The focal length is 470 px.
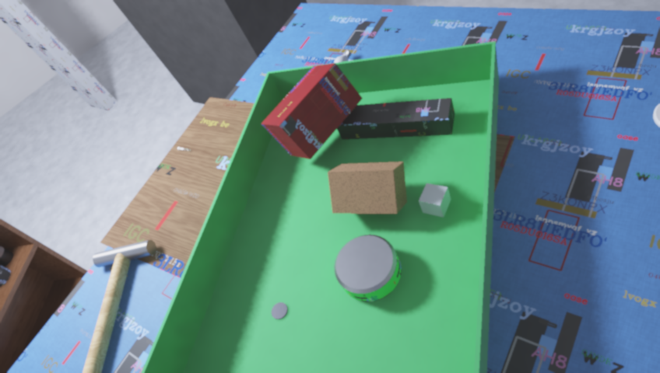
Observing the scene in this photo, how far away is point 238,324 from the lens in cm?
65.7

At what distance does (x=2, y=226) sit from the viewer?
1584 millimetres

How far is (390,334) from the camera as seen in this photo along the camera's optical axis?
0.57 m

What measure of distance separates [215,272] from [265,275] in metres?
0.08

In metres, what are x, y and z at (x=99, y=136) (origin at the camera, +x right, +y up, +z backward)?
(-1.241, 0.270, -2.511)

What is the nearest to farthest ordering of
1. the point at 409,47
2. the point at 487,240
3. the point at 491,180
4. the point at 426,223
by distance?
the point at 487,240 < the point at 491,180 < the point at 426,223 < the point at 409,47

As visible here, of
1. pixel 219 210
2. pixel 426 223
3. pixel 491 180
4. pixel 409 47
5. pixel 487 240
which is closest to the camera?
pixel 487 240

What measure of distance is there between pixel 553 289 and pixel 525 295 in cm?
3.2

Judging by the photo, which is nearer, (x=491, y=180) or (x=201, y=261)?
(x=491, y=180)

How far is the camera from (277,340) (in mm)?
622

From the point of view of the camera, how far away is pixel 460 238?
617mm

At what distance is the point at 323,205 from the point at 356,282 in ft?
0.56

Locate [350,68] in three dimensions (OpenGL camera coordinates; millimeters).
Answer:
(36, 204, -809)

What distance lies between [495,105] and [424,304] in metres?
0.31

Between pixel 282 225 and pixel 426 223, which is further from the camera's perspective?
pixel 282 225

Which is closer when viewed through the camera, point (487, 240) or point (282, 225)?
point (487, 240)

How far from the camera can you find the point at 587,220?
0.57m

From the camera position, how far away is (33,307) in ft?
6.02

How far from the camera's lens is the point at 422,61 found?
0.76m

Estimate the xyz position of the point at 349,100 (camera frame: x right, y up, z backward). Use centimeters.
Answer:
(3.1, 13.8, -74.8)

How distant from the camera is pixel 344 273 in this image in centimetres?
60.5

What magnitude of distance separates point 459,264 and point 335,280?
0.17 m

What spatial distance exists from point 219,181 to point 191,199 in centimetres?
6.0
